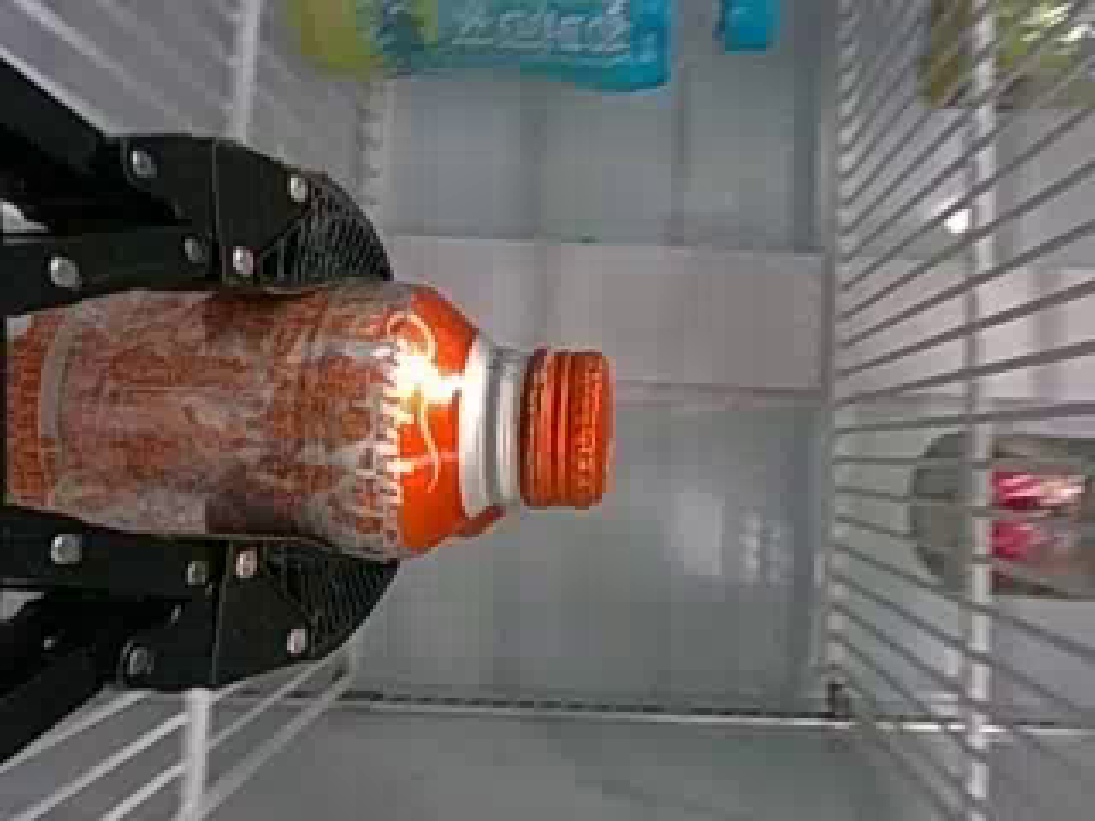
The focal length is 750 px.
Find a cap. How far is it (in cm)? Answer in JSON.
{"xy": [569, 378], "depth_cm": 17.3}
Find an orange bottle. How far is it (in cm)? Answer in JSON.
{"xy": [319, 415], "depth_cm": 14.7}
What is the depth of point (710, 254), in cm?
45.3
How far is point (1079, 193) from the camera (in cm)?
47.9
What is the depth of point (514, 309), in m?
0.452
